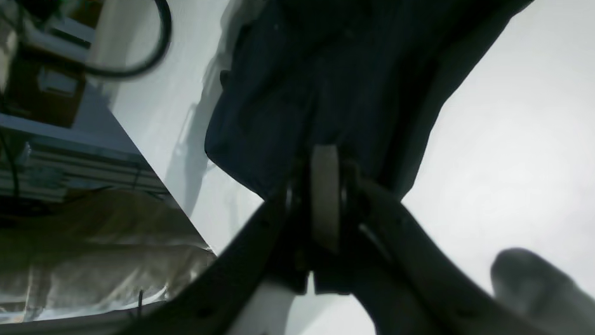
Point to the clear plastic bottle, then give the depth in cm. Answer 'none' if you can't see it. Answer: none
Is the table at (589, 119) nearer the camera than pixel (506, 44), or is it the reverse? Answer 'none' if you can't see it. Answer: The table at (589, 119) is the nearer one.
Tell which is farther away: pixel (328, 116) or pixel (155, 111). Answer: I think pixel (155, 111).
